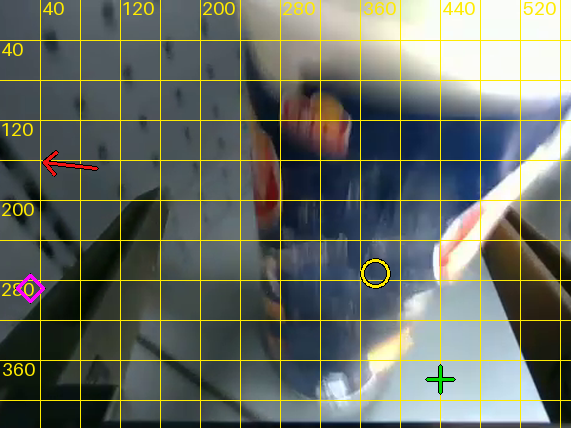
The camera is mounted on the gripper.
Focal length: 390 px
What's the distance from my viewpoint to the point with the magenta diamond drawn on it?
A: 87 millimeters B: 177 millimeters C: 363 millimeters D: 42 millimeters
B
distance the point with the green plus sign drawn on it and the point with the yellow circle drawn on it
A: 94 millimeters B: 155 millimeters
B
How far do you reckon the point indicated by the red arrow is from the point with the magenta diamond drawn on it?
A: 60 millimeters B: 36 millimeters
A
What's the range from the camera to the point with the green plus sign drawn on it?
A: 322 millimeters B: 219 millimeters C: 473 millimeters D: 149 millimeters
B
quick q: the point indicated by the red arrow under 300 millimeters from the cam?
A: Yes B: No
A
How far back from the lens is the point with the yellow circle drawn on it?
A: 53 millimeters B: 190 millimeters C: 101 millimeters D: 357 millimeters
C
